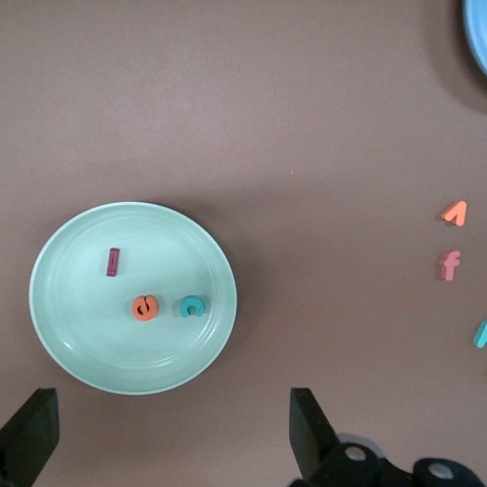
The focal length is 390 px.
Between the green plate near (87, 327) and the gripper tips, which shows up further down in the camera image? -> The gripper tips
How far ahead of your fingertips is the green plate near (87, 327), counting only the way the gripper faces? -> 23.1 centimetres
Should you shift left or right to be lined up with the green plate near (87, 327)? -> Left
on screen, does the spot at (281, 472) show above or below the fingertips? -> Below
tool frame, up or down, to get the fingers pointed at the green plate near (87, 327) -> Down
